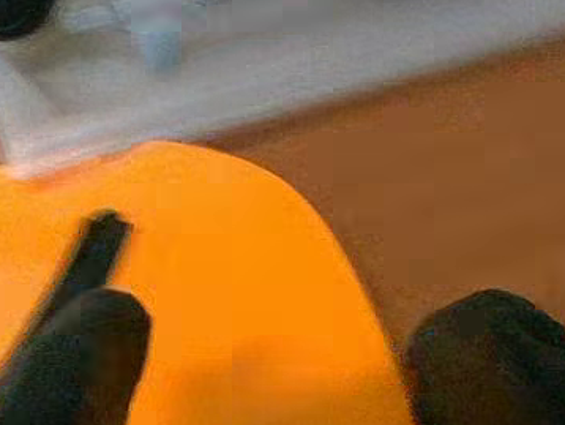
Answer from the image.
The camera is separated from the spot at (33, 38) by 25.0 cm.
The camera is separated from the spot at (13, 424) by 6.2 cm.
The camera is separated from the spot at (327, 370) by 15.2 cm.
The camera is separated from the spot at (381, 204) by 20.5 cm.
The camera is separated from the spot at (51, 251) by 18.8 cm.
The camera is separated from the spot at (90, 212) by 19.7 cm.
